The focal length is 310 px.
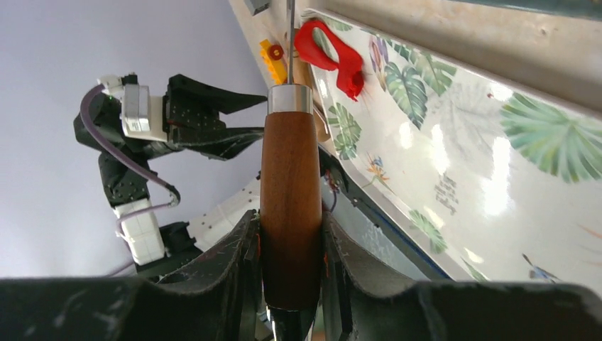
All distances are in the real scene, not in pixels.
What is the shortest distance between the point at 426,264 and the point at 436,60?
374 mm

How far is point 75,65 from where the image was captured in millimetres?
679

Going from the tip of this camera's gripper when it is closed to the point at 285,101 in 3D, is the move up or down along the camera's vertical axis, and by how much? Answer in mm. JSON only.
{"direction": "up", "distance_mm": 51}

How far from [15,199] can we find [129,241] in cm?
46.3

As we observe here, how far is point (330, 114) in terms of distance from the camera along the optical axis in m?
0.496

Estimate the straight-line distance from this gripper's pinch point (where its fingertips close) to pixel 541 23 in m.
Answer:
0.168

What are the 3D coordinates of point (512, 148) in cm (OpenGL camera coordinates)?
(15.3, 1.8, -21.9)

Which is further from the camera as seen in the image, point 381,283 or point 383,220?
point 383,220

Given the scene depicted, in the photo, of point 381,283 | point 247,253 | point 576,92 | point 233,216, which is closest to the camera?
point 381,283

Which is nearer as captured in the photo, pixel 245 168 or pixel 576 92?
pixel 576 92

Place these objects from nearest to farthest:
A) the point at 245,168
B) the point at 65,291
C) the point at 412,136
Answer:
the point at 65,291
the point at 412,136
the point at 245,168

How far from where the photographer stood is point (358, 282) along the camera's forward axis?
0.212ft

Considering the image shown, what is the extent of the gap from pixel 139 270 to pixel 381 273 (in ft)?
2.075

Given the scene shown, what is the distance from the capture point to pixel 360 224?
747mm

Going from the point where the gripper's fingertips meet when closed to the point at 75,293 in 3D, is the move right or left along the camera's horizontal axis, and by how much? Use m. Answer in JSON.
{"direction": "left", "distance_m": 0.020}

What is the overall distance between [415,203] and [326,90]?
0.208m

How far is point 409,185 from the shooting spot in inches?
15.65

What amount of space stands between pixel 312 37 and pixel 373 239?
492mm

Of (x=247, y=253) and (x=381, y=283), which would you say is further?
(x=247, y=253)

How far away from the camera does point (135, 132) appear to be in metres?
0.364

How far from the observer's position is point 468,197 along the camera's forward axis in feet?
0.972

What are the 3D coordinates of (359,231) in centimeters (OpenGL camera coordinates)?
(15.2, -15.5, -80.1)

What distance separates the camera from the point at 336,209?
0.897 m

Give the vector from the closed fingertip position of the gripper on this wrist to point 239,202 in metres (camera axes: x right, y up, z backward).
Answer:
(-0.131, -0.046, -0.524)

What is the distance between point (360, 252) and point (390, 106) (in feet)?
0.891

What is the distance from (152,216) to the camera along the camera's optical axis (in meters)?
0.536

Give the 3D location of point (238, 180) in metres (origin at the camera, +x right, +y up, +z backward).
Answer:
(-0.210, -0.025, -1.033)
